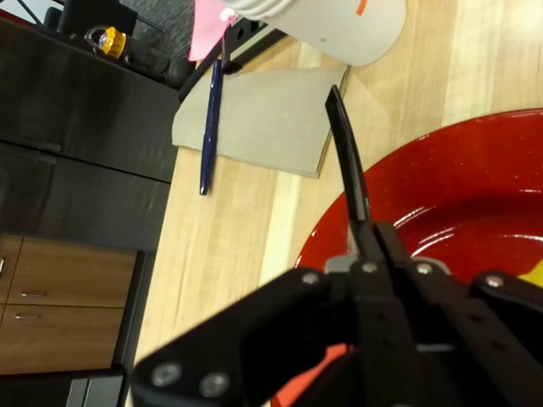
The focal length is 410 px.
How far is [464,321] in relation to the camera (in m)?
0.092

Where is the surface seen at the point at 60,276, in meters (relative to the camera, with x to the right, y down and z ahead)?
(-1.084, 0.375, 2.220)

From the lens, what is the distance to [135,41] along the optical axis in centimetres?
248.5

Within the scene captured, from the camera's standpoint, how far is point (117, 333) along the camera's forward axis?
2435mm

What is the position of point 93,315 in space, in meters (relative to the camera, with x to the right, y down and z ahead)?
(-0.968, 0.611, 2.343)

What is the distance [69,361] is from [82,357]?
0.064m

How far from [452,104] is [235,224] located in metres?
0.199

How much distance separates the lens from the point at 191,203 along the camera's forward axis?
42.0 centimetres

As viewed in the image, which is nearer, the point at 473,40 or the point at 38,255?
the point at 473,40

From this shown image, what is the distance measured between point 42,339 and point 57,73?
1332 millimetres

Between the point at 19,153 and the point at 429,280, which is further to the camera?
the point at 19,153

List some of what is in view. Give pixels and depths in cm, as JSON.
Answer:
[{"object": "red plate", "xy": [508, 157], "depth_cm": 18.1}, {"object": "thin black stick", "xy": [347, 152], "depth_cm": 18.5}, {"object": "blue pen", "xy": [211, 127], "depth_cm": 40.4}, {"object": "notepad", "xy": [260, 121], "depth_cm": 35.8}]

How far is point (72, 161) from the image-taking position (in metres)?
2.159

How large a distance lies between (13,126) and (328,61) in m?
2.084

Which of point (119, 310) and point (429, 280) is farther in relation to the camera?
point (119, 310)

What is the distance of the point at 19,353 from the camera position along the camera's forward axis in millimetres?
2120

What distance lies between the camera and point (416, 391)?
7.0cm

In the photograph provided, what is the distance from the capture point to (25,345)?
83.95 inches
